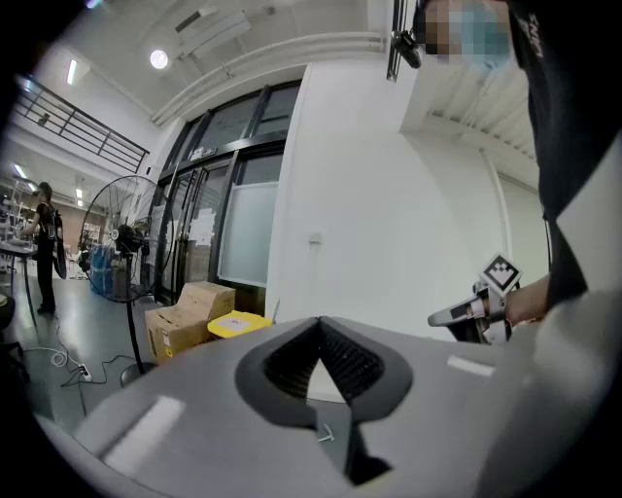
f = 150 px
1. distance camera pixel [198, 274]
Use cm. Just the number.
169.4
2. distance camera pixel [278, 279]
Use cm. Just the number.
112.2
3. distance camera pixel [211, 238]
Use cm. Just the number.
169.1
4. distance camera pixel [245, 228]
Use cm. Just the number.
164.3
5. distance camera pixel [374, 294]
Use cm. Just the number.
99.9
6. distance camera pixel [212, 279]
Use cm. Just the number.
155.5
